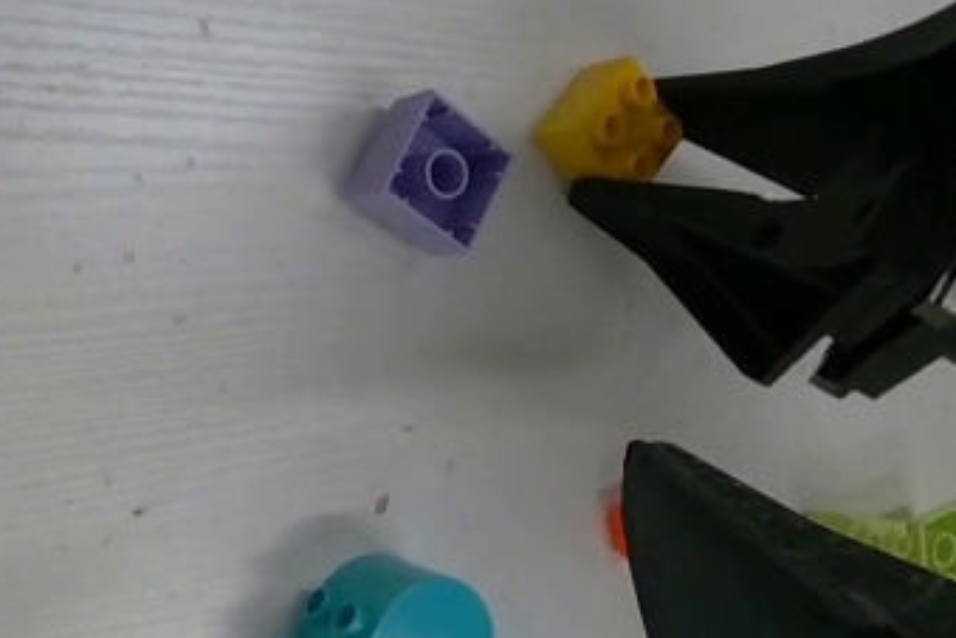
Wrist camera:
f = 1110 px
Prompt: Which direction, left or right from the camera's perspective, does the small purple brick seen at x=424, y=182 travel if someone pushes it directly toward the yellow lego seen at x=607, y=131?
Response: Right.

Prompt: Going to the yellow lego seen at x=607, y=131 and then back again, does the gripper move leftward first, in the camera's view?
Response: No.

